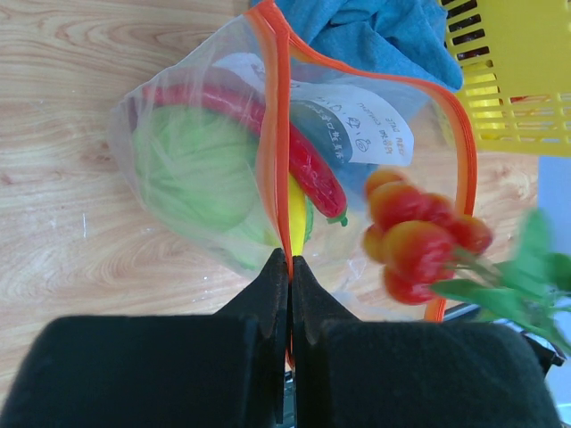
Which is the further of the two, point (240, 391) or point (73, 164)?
point (73, 164)

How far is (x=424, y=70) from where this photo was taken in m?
0.282

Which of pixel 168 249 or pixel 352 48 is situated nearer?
pixel 352 48

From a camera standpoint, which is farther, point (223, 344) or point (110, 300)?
point (110, 300)

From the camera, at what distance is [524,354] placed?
33 millimetres

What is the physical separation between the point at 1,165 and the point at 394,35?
342 mm

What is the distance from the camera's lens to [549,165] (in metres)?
0.640

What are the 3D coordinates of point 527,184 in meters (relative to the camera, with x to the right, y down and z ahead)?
(0.425, -0.059, 0.619)

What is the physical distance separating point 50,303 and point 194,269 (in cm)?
12.8

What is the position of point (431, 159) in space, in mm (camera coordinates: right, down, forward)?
(198, -82, 489)

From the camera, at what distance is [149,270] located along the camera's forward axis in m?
0.338

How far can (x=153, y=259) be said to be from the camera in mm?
338

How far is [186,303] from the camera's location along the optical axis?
1.173 feet

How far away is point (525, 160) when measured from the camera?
0.609m

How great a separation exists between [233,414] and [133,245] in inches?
13.05

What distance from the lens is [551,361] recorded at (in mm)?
417

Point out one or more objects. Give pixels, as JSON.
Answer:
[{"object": "zip-top bag", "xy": [191, 98]}]

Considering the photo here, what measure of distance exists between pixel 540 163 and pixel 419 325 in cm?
75.0
